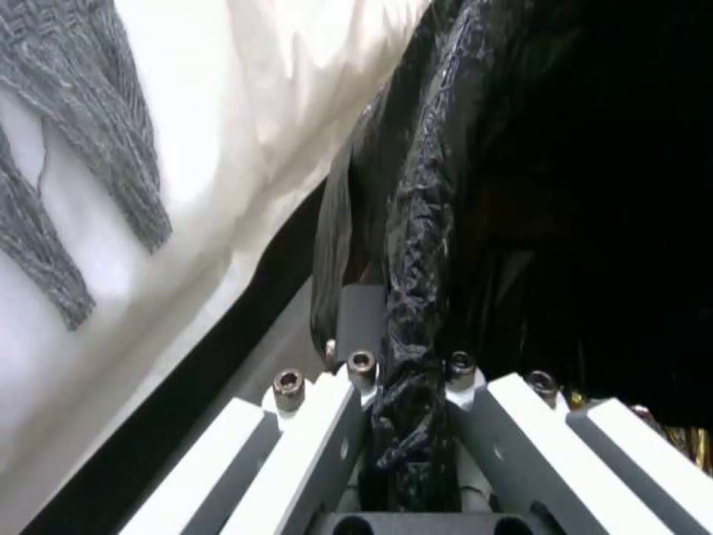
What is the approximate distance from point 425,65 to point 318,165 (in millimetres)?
316

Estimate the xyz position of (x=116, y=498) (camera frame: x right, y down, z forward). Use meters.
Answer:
(-0.185, 0.131, 0.278)

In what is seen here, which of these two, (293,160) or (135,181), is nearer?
(135,181)

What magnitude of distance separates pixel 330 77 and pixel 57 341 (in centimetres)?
30.7

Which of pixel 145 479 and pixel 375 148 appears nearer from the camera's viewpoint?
pixel 375 148

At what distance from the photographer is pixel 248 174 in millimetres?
303

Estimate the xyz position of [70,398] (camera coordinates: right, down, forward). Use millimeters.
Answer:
(-156, 52, 196)

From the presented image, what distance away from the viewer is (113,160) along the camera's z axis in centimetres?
20.9

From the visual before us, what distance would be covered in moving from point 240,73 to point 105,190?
0.430 ft

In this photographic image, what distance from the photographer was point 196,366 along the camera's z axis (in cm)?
33.1

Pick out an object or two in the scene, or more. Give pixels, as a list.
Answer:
- bag (416, 297)

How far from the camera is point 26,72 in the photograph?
18.5 cm

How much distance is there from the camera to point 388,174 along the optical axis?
0.136 meters

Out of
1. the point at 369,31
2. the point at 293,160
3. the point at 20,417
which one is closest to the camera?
the point at 20,417

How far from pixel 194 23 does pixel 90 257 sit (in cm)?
14.5

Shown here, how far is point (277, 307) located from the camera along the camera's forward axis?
42.5 cm

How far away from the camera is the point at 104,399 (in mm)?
216

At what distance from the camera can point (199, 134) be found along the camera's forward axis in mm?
254
